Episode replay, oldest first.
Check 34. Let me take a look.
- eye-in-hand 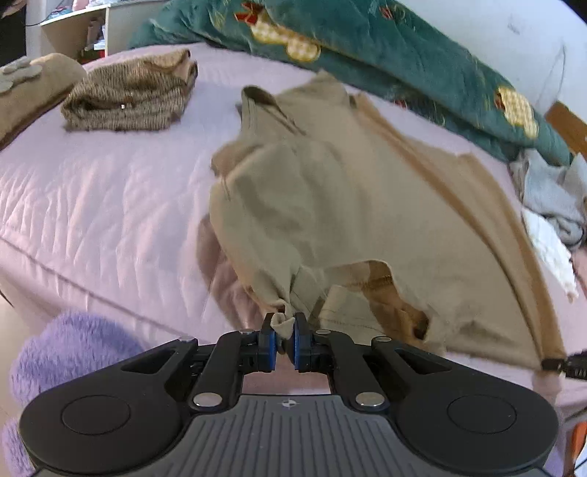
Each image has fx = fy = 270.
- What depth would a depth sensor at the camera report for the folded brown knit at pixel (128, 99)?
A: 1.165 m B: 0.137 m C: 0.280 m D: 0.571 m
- C
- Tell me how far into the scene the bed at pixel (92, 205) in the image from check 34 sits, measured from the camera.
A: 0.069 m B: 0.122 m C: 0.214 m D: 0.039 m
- C
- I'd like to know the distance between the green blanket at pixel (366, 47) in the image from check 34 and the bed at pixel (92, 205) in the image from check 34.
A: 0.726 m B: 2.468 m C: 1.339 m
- A
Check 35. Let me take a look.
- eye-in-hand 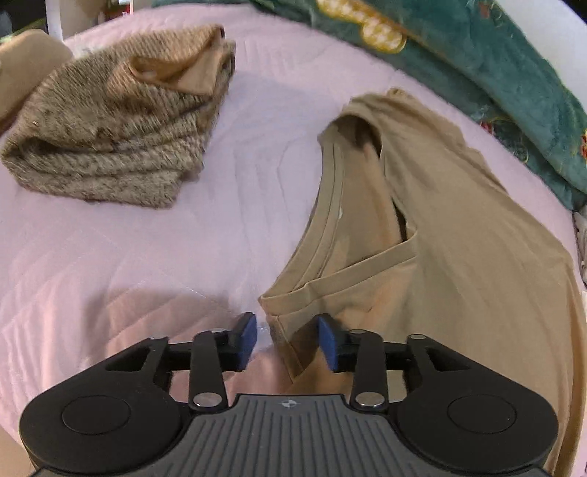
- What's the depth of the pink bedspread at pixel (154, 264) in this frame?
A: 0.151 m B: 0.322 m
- A
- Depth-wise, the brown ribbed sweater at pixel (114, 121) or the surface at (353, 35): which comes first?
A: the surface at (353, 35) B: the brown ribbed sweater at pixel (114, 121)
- B
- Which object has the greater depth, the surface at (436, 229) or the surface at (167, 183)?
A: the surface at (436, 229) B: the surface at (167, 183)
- A
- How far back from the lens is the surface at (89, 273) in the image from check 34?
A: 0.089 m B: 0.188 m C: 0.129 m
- B
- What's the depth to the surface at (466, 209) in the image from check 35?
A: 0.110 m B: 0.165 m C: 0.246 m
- C
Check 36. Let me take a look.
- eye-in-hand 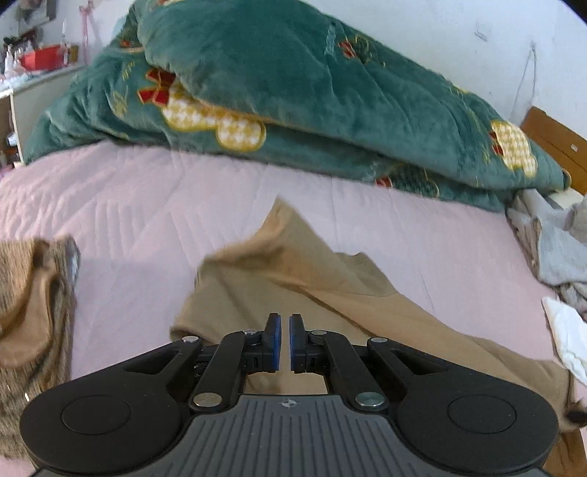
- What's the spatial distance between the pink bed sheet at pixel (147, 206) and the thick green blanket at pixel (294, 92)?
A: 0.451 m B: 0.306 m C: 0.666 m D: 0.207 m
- B
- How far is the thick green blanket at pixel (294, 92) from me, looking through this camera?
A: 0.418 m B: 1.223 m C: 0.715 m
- A
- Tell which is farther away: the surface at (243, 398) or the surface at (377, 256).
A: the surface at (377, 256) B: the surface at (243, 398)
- A
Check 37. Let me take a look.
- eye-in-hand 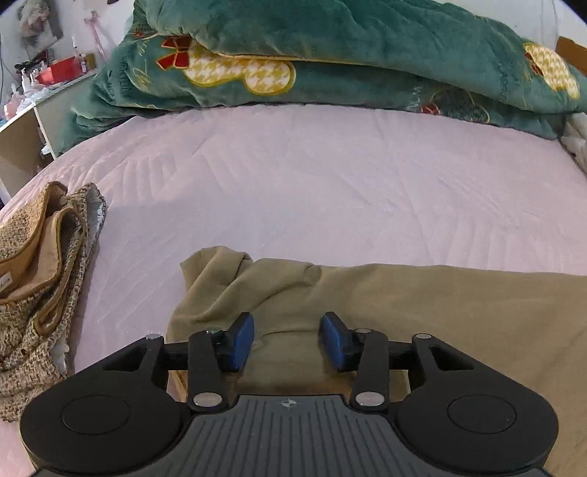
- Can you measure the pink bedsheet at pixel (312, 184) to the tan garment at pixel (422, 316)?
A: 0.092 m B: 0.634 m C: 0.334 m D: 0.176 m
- D
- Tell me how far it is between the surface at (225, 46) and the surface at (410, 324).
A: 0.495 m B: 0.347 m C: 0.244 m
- A
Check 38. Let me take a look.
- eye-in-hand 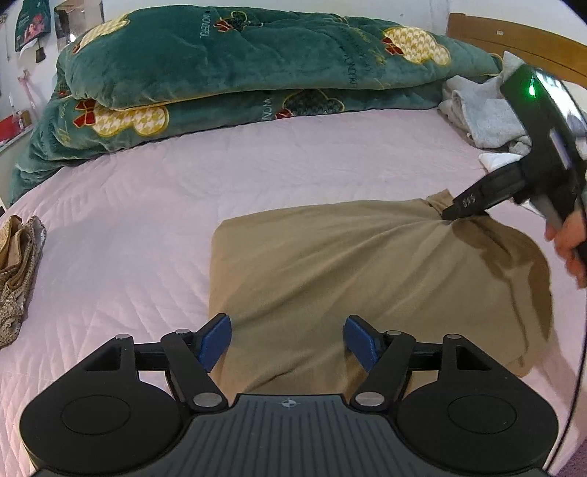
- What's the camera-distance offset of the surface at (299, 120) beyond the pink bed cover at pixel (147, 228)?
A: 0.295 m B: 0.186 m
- A
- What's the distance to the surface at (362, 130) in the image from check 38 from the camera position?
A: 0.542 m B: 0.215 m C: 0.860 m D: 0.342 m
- A
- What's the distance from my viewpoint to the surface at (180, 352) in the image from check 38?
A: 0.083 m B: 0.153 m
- A
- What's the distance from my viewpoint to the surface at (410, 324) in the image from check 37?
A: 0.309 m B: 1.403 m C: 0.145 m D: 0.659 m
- C
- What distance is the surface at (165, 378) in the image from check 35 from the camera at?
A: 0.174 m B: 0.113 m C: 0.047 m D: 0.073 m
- D
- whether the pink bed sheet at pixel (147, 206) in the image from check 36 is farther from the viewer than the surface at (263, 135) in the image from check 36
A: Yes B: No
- B
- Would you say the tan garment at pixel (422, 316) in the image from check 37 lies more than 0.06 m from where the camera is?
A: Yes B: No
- A
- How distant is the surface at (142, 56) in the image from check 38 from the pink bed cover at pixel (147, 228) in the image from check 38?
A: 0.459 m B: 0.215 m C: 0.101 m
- A
